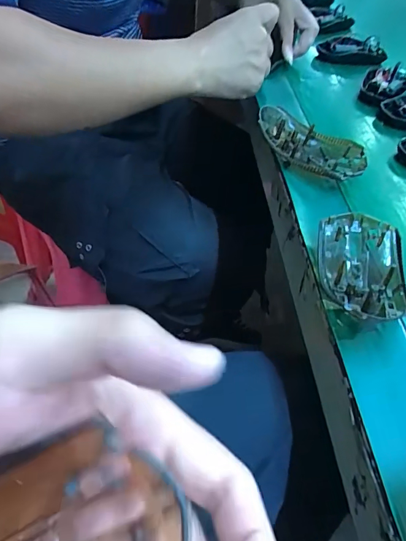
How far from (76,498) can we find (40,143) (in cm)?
54.1

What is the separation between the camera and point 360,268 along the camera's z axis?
301mm

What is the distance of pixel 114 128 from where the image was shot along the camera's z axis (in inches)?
24.47

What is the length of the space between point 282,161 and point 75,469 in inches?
12.94

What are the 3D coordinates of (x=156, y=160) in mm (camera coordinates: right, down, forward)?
(-78, -182, 657)

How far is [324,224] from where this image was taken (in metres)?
0.314

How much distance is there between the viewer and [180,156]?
31.79 inches

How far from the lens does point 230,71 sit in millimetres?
407

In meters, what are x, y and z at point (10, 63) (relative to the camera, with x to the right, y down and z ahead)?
(-0.149, -0.160, 0.306)

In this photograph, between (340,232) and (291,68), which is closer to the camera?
(340,232)

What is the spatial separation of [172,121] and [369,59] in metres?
0.352

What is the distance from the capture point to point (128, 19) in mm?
591

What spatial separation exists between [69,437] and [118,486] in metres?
0.021

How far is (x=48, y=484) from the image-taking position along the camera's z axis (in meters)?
0.118

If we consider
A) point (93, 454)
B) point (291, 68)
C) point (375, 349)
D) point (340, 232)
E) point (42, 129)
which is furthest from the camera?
point (291, 68)

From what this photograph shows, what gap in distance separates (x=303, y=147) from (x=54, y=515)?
0.374 metres

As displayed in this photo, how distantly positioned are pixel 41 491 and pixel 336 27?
30.39 inches

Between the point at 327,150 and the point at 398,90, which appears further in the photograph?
the point at 398,90

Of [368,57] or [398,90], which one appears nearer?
[398,90]

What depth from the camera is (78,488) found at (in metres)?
0.118

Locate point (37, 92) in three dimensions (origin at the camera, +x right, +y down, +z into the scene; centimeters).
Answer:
(-13.5, -14.4, 32.2)

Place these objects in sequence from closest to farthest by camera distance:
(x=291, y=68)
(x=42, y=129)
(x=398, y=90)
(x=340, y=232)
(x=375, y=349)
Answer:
(x=375, y=349) < (x=340, y=232) < (x=42, y=129) < (x=398, y=90) < (x=291, y=68)

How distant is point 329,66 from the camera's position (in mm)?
563
